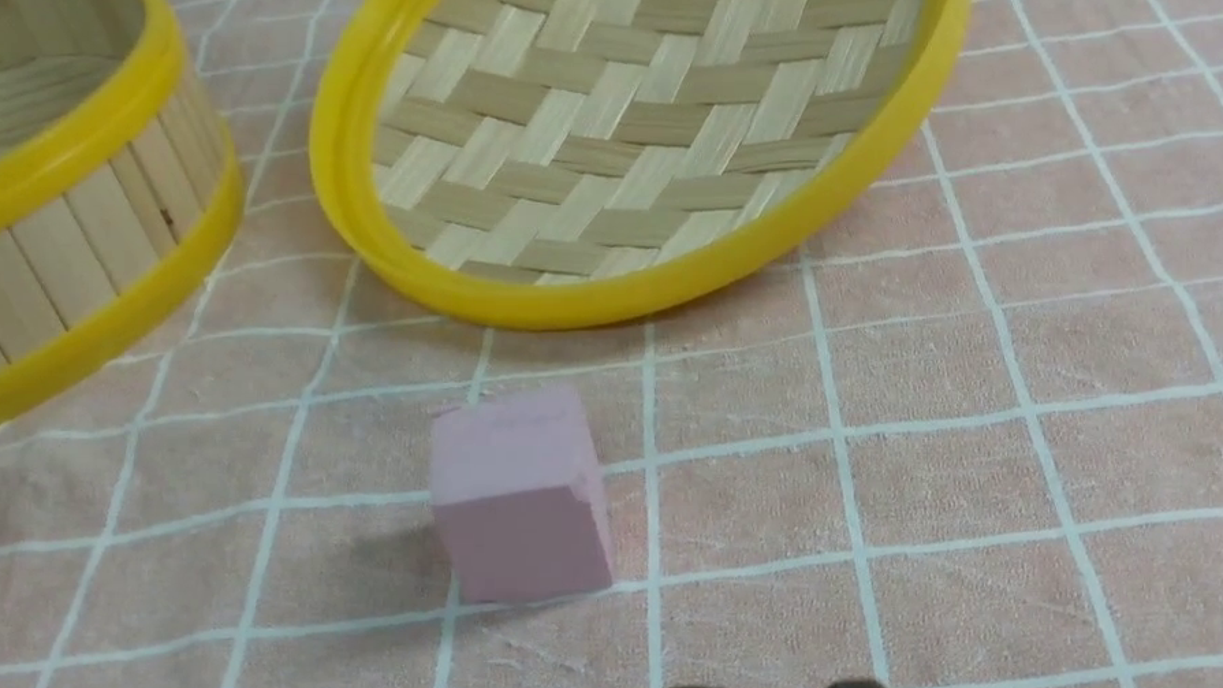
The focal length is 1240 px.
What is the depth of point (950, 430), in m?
0.31
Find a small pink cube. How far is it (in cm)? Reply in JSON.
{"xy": [519, 501], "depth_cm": 26.4}
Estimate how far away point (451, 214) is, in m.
0.40
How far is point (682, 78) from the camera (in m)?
0.42
